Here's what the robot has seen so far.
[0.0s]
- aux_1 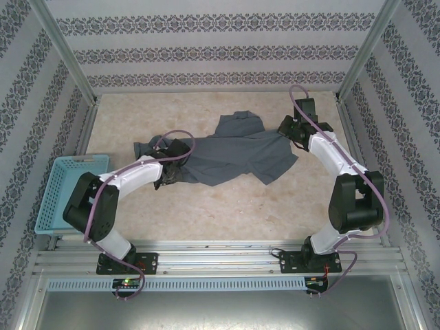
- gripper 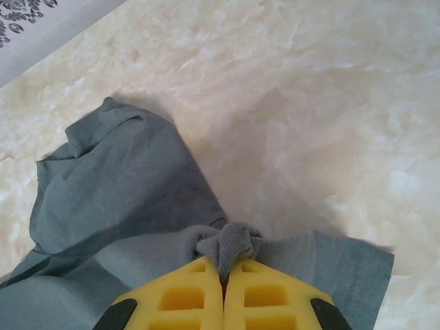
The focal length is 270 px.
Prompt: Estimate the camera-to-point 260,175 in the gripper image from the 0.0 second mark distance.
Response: Estimated at 241 mm.

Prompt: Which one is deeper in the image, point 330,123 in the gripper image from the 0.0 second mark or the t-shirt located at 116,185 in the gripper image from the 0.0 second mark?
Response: Farther: the t-shirt located at 116,185 in the gripper image from the 0.0 second mark

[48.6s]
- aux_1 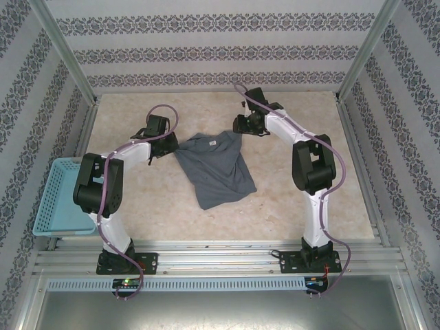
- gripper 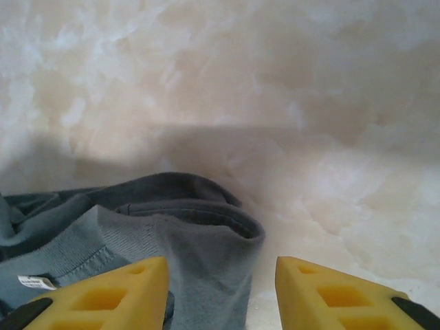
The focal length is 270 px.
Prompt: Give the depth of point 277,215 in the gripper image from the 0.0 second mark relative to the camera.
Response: 230 mm from the camera.

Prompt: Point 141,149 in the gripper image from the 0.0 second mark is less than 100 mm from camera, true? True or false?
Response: false

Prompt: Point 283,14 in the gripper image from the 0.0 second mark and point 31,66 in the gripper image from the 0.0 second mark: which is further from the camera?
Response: The more distant is point 31,66 in the gripper image from the 0.0 second mark.

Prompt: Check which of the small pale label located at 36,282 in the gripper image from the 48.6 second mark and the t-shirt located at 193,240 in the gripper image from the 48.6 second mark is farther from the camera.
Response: The small pale label, it's more distant.

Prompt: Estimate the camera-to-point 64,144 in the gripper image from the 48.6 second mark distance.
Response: Roughly 202 mm.

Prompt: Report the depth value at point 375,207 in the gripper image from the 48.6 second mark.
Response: Close to 143 mm.

